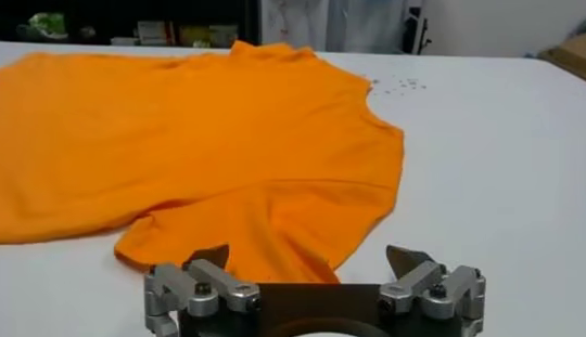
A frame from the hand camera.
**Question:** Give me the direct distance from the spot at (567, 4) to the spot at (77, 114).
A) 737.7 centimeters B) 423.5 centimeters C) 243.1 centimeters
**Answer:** C)

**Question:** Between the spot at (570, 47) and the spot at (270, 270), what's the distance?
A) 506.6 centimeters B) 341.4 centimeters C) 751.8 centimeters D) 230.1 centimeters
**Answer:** D)

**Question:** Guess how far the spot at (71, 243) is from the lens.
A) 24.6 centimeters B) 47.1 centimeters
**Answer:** A)

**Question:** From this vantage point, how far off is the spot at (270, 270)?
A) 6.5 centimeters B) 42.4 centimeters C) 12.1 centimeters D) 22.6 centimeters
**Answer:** D)

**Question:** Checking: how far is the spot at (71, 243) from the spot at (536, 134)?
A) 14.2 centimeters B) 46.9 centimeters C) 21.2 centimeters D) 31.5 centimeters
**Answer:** B)

